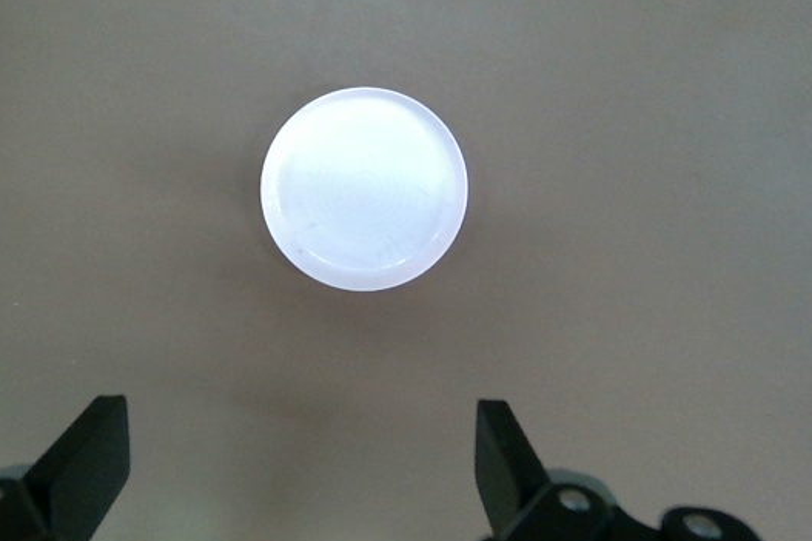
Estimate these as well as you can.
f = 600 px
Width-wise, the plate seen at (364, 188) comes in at 18.6cm.
